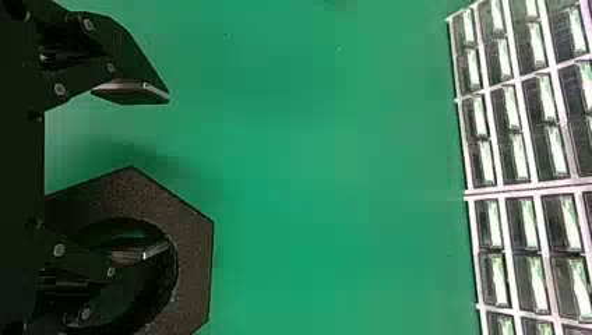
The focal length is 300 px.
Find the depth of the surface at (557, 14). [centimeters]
40.3 centimeters from the camera.

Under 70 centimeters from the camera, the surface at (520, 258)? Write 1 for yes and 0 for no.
1

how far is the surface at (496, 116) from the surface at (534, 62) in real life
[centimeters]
Somewhere around 8.3 centimeters.

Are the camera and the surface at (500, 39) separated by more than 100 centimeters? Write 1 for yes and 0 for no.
0

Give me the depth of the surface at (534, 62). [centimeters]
It's 40.7 centimeters away.

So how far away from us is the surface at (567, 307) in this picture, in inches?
It's about 13.8 inches away.

